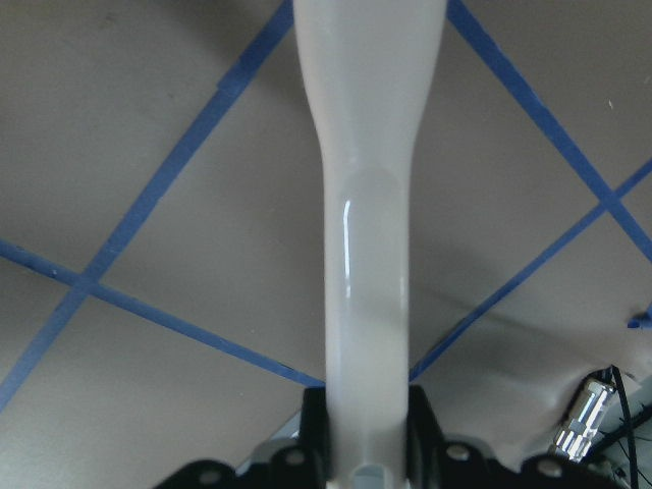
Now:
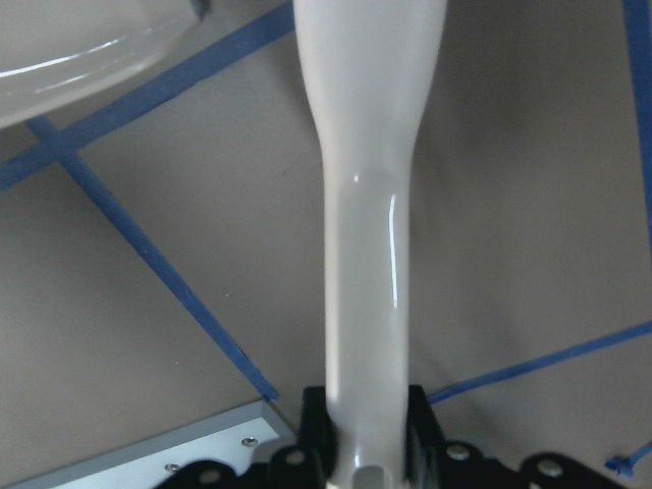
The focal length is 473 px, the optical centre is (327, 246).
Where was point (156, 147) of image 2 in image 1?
[150, 254]
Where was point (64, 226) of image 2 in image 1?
[114, 335]
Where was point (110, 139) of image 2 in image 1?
[117, 263]
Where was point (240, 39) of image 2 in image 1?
[171, 158]
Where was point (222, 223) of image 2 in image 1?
[223, 283]
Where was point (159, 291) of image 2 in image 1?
[203, 350]
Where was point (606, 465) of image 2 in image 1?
[628, 326]
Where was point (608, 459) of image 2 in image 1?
[629, 320]
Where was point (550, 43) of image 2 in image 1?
hidden
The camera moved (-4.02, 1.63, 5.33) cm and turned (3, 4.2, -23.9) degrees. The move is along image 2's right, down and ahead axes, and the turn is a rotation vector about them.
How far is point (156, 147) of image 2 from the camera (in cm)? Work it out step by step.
Match in image 1: (150, 254)
Lens distortion: small
With the camera's turn undone = (150, 254) rotated by (-3, -4.2, 23.9) degrees = (118, 197)
Shift in y = 197 - 147 = 50 px
Pixels from centre = 197 - 246 = -49 px
Depth = (focal length * move down - pixels from centre * move ahead) / shift = (473 * 1.63 - (-49) * 5.33) / 50 = (770.99 - (-261.17)) / 50 = 1032.16 / 50 = 20.6 cm
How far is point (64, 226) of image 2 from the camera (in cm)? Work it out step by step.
Match in image 1: (114, 335)
Lens distortion: small
With the camera's turn undone = (114, 335) rotated by (-3, -4.2, 23.9) degrees = (46, 258)
Shift in y = 258 - 226 = 32 px
Pixels from centre = 258 - 246 = 12 px
Depth = (focal length * move down - pixels from centre * move ahead) / shift = (473 * 1.63 - 12 * 5.33) / 32 = (770.99 - 63.96) / 32 = 707.03 / 32 = 22.1 cm
